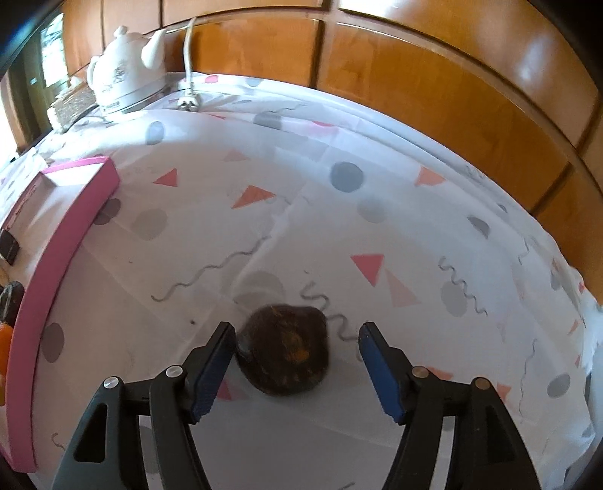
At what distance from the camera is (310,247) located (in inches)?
6.17

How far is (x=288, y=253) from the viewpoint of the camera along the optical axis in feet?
0.500

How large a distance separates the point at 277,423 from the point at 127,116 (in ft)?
1.279

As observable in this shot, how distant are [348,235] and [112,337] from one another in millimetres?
176

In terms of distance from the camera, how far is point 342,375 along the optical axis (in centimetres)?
11.5

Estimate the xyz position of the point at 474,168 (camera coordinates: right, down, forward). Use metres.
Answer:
(0.234, -0.125, 0.218)

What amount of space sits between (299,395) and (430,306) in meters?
0.109

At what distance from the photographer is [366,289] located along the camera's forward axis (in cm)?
14.6

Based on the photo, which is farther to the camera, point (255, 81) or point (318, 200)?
point (255, 81)

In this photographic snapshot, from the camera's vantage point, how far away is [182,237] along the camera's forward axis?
5.80 inches

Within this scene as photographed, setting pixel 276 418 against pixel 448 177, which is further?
pixel 448 177

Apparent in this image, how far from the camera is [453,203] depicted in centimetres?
16.9

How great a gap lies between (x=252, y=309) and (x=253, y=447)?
0.257 ft

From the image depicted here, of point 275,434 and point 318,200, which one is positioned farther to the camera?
point 318,200

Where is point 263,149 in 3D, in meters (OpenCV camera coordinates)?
(-0.031, -0.106, 0.197)

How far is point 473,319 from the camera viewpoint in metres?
0.142

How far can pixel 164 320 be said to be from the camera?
117mm
